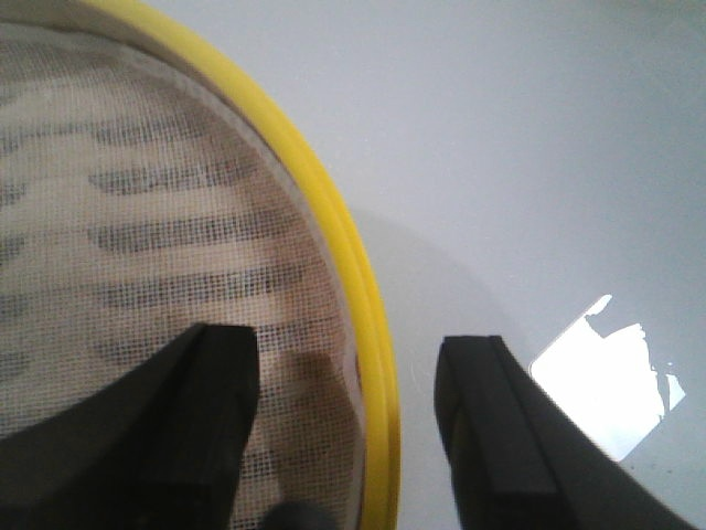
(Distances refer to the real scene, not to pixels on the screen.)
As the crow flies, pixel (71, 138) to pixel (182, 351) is 13.2 centimetres.
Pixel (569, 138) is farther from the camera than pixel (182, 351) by 14.7 centimetres.
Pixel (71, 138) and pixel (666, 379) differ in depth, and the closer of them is pixel (71, 138).
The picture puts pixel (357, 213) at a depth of 23.9 centimetres.
